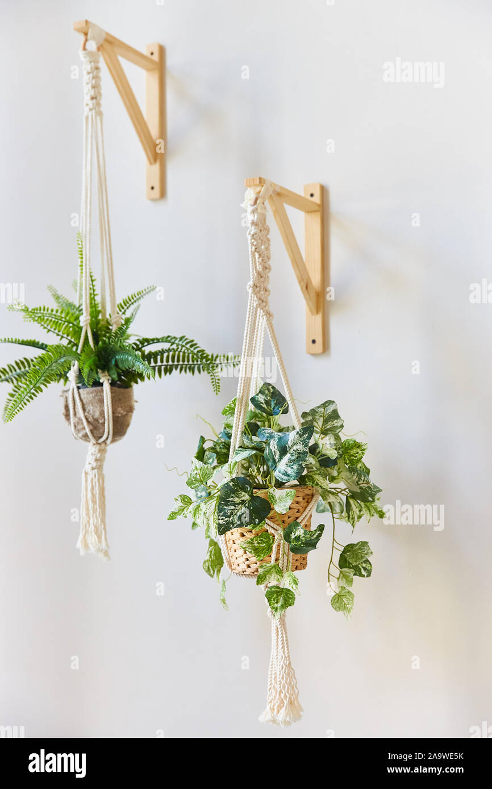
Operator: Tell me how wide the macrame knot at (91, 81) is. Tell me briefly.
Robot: My estimate is 0.03 m.
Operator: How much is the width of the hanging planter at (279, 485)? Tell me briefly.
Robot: 0.30 m, roughly.
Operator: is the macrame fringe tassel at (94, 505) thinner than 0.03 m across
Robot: No
